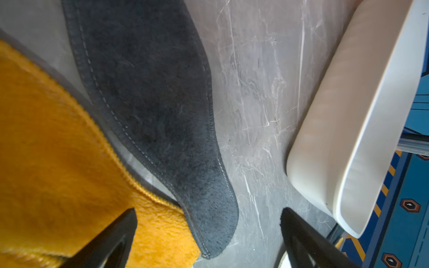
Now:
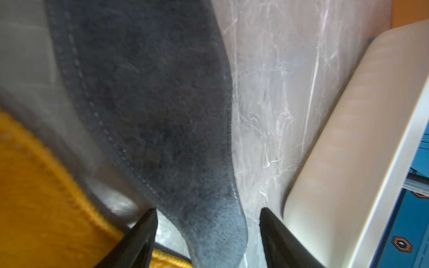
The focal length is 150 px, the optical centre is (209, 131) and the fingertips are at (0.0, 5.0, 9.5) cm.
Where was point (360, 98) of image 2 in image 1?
[345, 60]
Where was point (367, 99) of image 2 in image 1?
[351, 60]
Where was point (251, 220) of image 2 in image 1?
[257, 173]
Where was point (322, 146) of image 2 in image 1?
[315, 105]
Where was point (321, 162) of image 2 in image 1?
[314, 119]
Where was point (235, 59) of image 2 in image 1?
[231, 33]
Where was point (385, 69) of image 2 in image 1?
[366, 31]
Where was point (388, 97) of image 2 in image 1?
[368, 55]
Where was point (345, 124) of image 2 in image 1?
[333, 84]
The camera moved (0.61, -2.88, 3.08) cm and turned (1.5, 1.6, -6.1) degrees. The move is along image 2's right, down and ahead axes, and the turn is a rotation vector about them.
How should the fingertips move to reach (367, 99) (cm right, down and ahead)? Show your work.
Match in image 1: (351, 60)
Lens distortion: small
Without the rotation = (351, 60) rotated by (-1.5, -1.6, 6.1) degrees = (348, 81)
Disparity in x = 348 - 367 = -19 px
Pixels from centre = 348 - 209 = 139 px
Depth = (focal length * move right - pixels from centre * move ahead) / disparity = (150 * 0.61 - 139 * 3.08) / (-19) = (91.5 - 428.12) / (-19) = -336.62 / (-19) = 17.7 cm
Right of the camera: about 18.6 cm
Down from the camera: about -3.5 cm
Offset = (right, down, depth) - fingertips = (18.6, -3.5, 17.7) - (0.0, 5.0, 9.5) = (18.6, -8.5, 8.2) cm
Is that point where the fingertips would close? no
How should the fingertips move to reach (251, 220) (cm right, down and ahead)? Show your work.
Match in image 1: (257, 173)
Lens distortion: small
Without the rotation = (257, 173) rotated by (-1.5, -1.6, 6.1) degrees = (248, 182)
Disparity in y = 182 - 220 = -38 px
Pixels from centre = 182 - 131 = 51 px
Depth = (focal length * move down - pixels from centre * move ahead) / disparity = (150 * (-2.88) - 51 * 3.08) / (-38) = (-432 - 157.08) / (-38) = -589.08 / (-38) = 15.5 cm
Right of the camera: about 4.3 cm
Down from the camera: about 8.6 cm
Offset = (right, down, depth) - fingertips = (4.3, 8.6, 15.5) - (0.0, 5.0, 9.5) = (4.3, 3.6, 6.0) cm
Is that point where the fingertips would close? no
